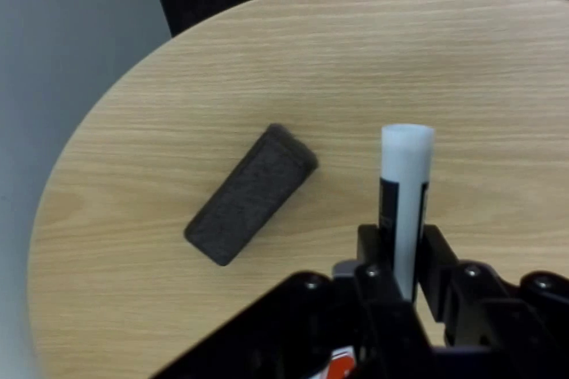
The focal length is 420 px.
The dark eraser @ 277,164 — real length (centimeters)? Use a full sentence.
In real life, the dark eraser @ 277,164 is about 12.9 centimeters long.
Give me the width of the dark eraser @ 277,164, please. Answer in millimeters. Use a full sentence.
Width-wise, the dark eraser @ 277,164 comes in at 47 millimeters.
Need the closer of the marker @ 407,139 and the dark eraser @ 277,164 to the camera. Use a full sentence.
From the camera's viewpoint, the closer of the marker @ 407,139 and the dark eraser @ 277,164 is the marker.
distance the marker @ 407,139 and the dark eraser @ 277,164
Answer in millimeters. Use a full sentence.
Measured in 3D, the distance from the marker @ 407,139 to the dark eraser @ 277,164 is 196 millimeters.
